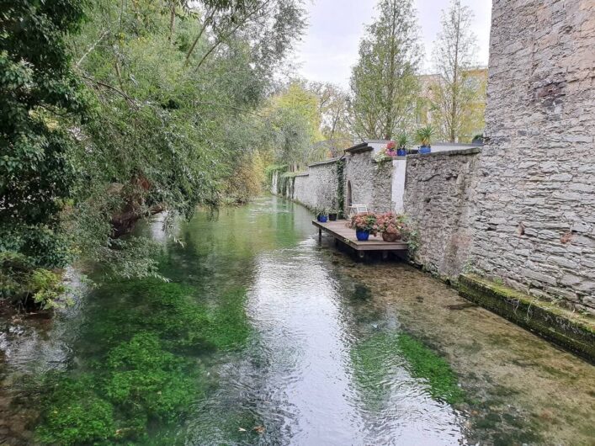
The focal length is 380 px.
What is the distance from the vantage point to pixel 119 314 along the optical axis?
5.27 m

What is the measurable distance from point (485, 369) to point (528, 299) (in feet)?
4.99

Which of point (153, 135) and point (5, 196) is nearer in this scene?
point (5, 196)

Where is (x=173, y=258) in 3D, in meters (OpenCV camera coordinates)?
(-2.84, 0.82, 8.78)

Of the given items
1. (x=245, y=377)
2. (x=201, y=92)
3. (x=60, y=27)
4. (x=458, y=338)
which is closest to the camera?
(x=60, y=27)

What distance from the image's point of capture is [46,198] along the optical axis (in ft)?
9.25

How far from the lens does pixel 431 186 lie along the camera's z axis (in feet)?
24.4

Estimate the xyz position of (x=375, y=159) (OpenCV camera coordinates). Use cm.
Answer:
(211, -171, 1032)

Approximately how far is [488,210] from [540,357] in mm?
2297

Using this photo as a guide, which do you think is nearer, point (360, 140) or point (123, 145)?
point (123, 145)

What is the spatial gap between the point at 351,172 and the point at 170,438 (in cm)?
1147

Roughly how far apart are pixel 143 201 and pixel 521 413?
191 inches

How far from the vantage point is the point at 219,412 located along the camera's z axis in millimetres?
3141

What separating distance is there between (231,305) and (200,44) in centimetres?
823

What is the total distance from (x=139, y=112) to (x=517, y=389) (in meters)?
4.34

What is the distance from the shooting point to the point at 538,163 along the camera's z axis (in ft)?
15.9

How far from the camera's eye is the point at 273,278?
24.1ft

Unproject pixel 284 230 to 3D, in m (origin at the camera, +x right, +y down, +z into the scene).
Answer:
(-0.48, 0.25, 13.58)

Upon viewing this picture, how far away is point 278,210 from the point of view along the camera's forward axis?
20484 millimetres

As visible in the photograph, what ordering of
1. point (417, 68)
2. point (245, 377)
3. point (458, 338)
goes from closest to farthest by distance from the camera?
point (245, 377), point (458, 338), point (417, 68)

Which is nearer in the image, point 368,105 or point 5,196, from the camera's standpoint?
point 5,196

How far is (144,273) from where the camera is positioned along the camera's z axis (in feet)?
14.5

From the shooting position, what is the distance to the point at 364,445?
2787 mm
